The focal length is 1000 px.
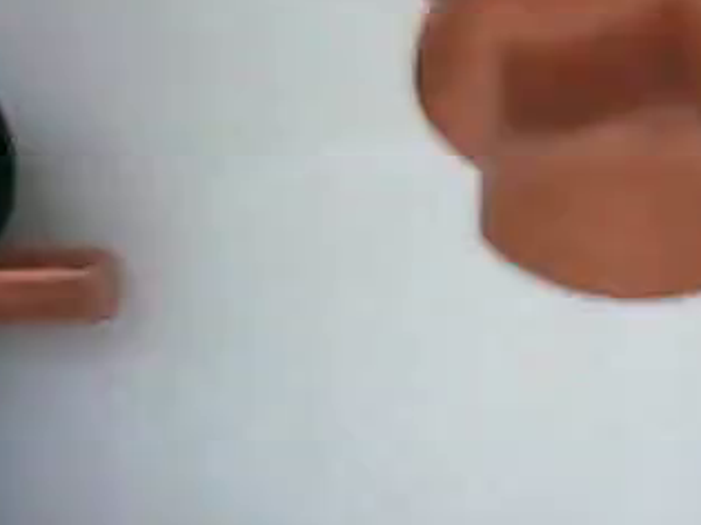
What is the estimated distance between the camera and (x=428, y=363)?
0.26 m

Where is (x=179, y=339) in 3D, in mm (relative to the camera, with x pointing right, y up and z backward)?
(-43, -19, -256)

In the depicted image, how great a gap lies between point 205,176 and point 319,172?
0.03 metres

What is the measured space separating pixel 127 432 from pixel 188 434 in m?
0.01

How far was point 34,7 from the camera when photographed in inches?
9.75

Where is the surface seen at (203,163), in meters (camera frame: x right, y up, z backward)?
(-0.037, 0.025, -0.252)

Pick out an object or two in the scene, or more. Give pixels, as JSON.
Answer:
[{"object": "bolt", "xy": [646, 119]}]

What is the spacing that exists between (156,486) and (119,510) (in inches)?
0.44

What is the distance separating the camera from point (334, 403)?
0.26m

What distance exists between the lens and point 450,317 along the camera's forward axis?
0.26 m

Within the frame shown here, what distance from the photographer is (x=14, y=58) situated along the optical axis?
0.816 feet

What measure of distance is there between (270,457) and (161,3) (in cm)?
11.7

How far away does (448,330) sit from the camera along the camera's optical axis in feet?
0.84

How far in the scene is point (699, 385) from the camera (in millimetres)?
261

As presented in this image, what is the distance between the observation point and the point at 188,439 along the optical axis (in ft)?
0.84
